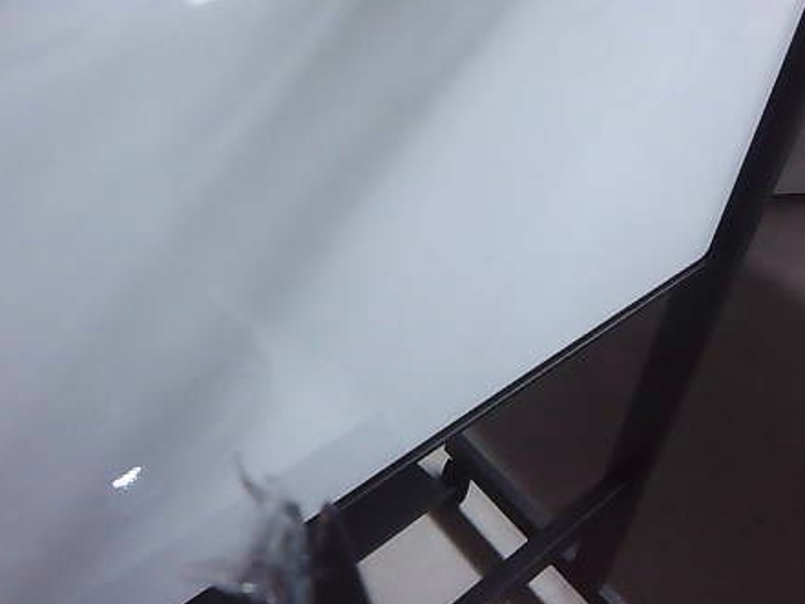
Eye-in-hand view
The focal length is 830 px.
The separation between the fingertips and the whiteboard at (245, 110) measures 22.8cm.
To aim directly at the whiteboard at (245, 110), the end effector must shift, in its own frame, down.
